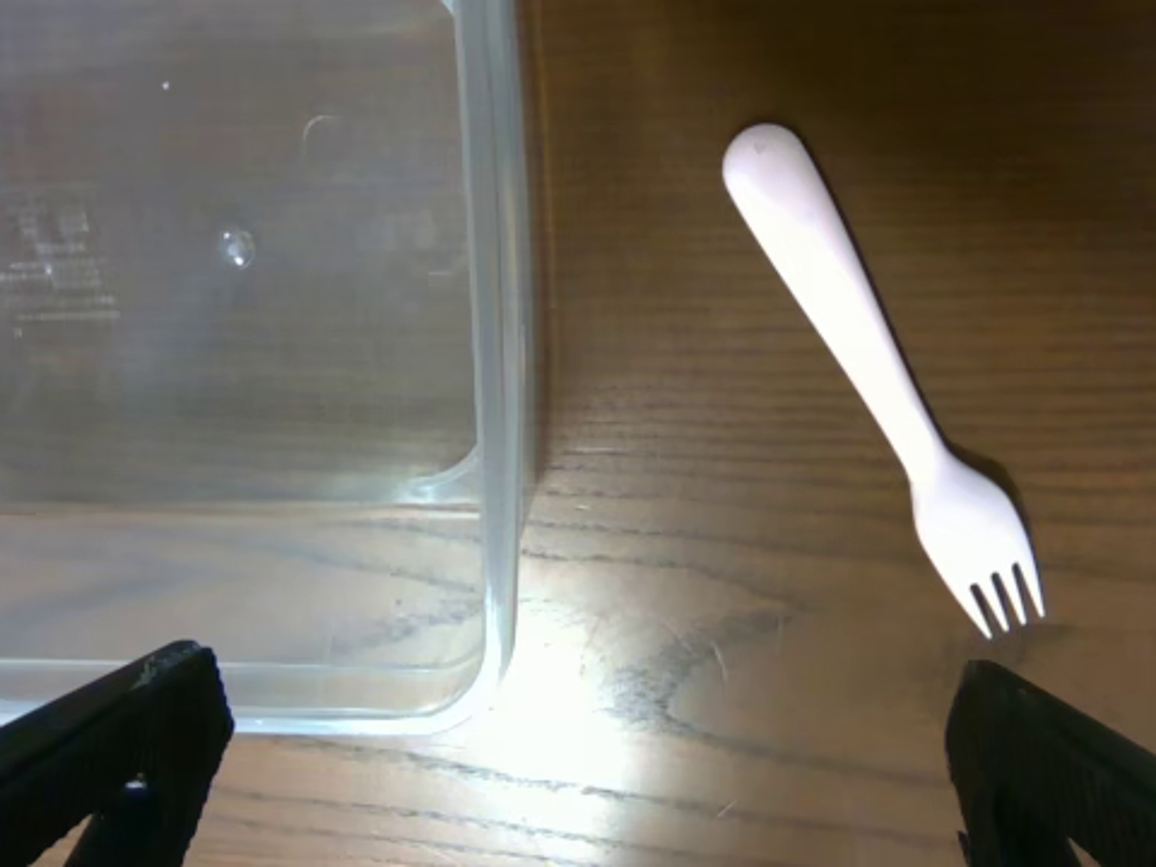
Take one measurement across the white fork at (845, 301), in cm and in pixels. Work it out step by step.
Physical size ≈ 16.0 cm
Endpoints: (750, 128), (1021, 622)
Apparent size = √((1021 − 750)² + (622 − 128)²) = 563 px
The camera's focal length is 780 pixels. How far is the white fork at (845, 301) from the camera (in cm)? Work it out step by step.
Distance = focal length × physical size ÷ apparent size = 780 × 16.0 ÷ 563 = 22.2 cm
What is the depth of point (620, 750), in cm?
24.9
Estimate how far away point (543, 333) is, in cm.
22.5
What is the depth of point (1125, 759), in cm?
6.8
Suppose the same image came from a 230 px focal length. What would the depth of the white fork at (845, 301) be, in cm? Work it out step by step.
Distance = focal length × physical size ÷ apparent size = 230 × 16.0 ÷ 563 = 6.5 cm
